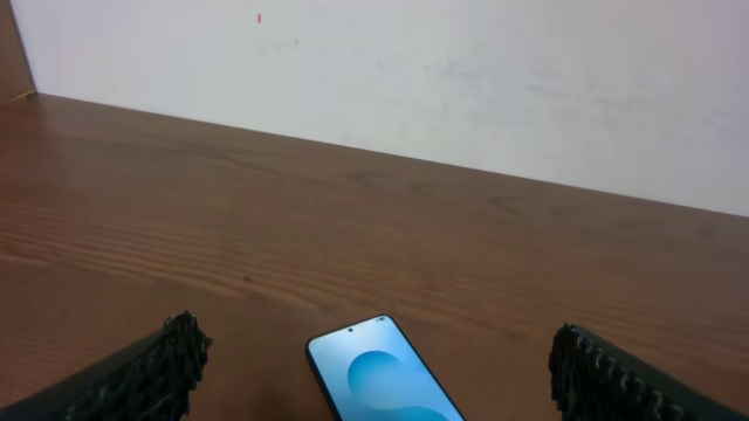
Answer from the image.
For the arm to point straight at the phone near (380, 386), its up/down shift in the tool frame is 15 centimeters down.
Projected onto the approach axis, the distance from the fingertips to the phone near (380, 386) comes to 11 centimeters.
